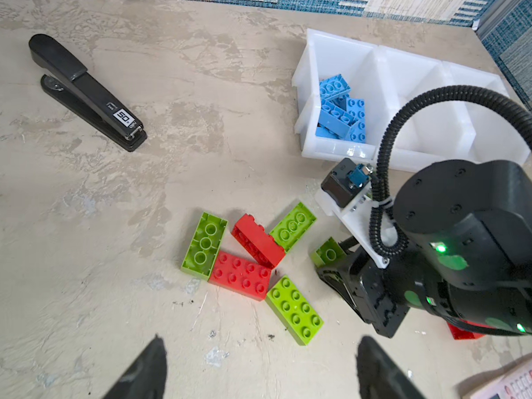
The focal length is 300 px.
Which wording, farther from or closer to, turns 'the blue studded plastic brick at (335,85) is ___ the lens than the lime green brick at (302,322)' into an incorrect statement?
closer to
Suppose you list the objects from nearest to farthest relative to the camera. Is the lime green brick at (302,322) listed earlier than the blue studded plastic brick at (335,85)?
yes
